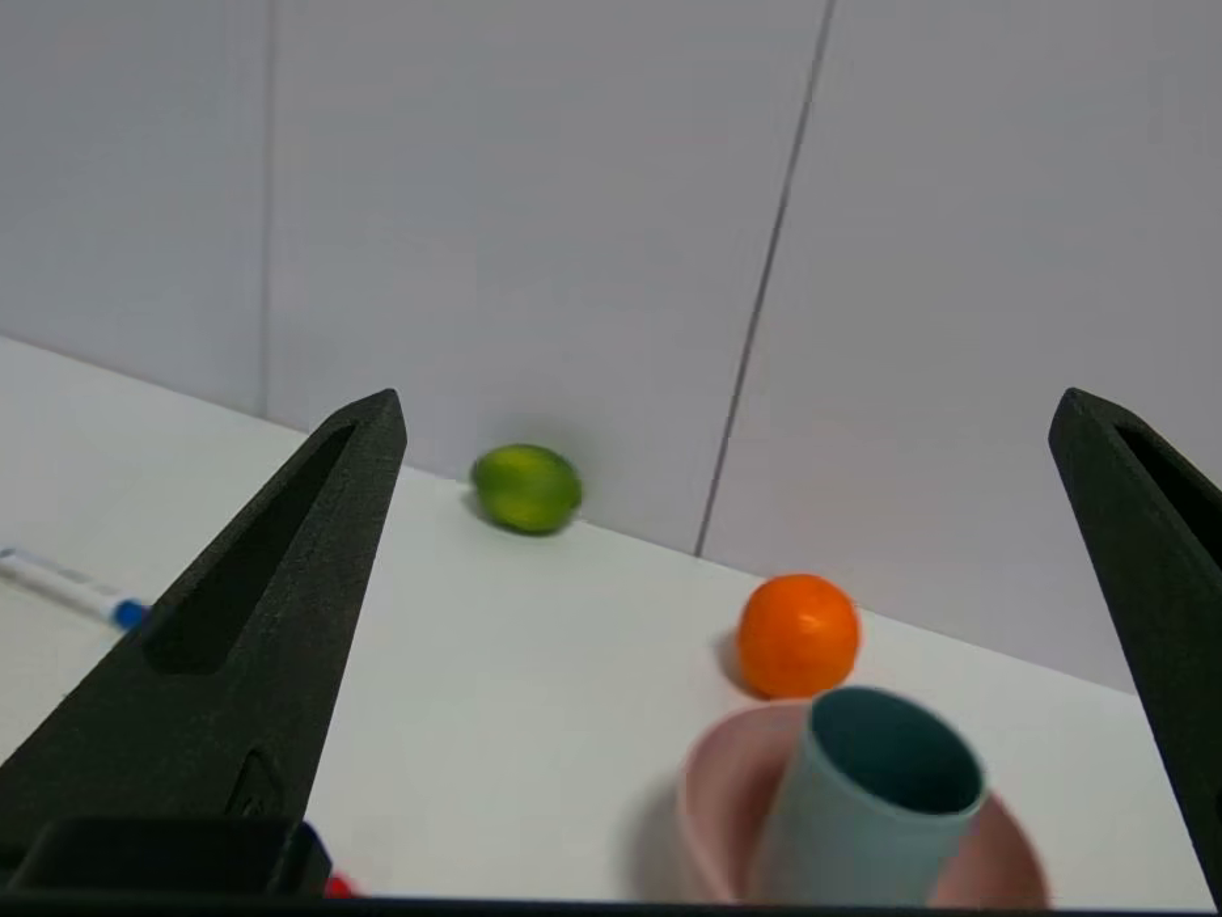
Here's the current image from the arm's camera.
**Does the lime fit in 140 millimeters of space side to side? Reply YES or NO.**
YES

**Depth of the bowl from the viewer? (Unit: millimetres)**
393 millimeters

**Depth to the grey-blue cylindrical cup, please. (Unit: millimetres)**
305 millimeters

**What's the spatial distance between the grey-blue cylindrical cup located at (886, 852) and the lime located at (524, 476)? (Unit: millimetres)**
401 millimeters

